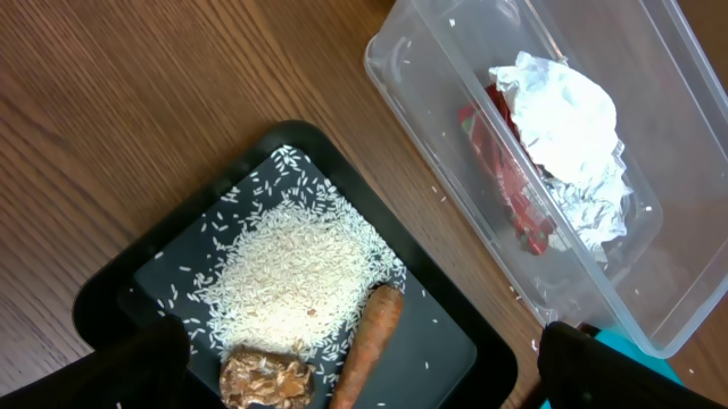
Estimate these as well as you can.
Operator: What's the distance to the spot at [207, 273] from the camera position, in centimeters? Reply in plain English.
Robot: From the lens, the spot at [207, 273] is about 26.0 cm away.
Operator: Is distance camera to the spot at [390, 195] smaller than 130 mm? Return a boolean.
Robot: False
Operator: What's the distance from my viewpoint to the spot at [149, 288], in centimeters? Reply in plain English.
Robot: The estimated depth of the spot at [149, 288] from the camera is 25.0 cm.
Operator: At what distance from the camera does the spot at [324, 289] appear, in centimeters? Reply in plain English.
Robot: The spot at [324, 289] sits 28.4 cm from the camera.
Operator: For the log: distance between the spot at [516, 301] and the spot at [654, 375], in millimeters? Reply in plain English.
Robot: The 3D distance between the spot at [516, 301] and the spot at [654, 375] comes to 296 mm.
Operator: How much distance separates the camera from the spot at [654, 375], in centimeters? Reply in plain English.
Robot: From the viewpoint of this photo, the spot at [654, 375] is 6.5 cm away.
